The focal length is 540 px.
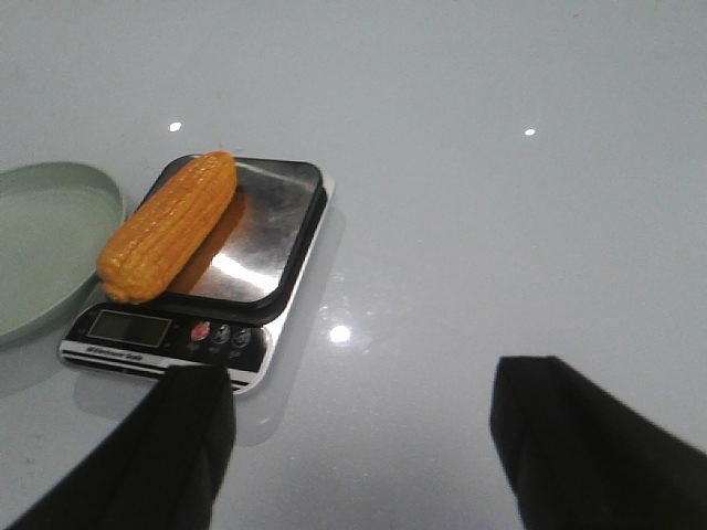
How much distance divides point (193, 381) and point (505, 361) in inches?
2.52

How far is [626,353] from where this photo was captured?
33.4cm

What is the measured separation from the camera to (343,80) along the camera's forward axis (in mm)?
579

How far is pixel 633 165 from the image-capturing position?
44.1 centimetres

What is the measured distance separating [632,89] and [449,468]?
39.5cm

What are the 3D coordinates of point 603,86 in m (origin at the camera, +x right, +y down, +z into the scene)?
(0.238, -0.155, 0.515)

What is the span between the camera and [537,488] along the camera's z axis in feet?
0.301

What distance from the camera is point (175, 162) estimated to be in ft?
1.484

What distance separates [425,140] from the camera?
494mm

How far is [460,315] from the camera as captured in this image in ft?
1.203

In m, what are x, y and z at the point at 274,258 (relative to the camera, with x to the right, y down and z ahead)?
(-0.051, 0.005, 0.369)

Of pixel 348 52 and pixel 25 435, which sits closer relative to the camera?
pixel 25 435

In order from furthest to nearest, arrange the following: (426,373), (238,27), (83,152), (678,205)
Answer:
(238,27) > (83,152) > (678,205) > (426,373)

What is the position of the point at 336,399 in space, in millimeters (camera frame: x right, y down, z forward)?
(-9, 91, 337)

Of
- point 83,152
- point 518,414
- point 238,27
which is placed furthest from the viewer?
point 238,27

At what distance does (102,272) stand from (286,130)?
9.89 inches

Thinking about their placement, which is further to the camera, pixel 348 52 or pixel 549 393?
pixel 348 52

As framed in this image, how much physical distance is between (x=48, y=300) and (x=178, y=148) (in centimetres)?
19.3

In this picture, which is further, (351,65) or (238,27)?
(238,27)

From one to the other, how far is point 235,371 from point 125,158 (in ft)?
0.975

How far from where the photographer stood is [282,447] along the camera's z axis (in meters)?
0.322

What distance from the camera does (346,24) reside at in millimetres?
661

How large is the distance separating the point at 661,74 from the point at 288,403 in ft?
1.500
